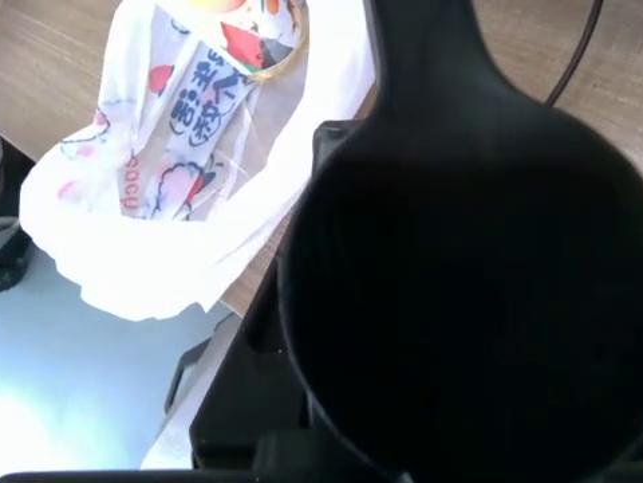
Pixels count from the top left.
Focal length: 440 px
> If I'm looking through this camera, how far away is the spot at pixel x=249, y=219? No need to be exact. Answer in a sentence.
The spot at pixel x=249, y=219 lies at roughly 26cm from the camera.
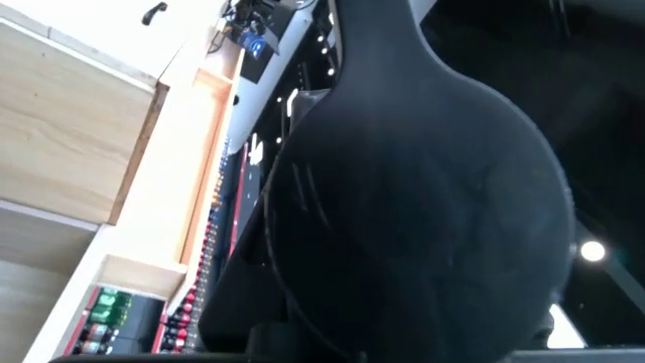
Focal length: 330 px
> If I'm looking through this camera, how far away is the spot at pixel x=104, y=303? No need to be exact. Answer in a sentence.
The spot at pixel x=104, y=303 lies at roughly 221cm from the camera.
